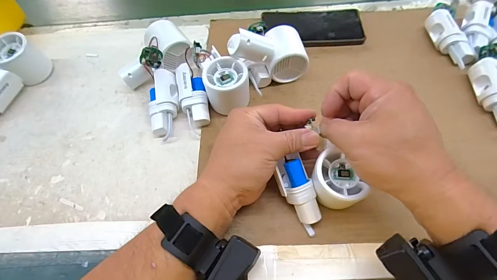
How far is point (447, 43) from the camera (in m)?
0.395
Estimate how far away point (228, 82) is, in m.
0.349
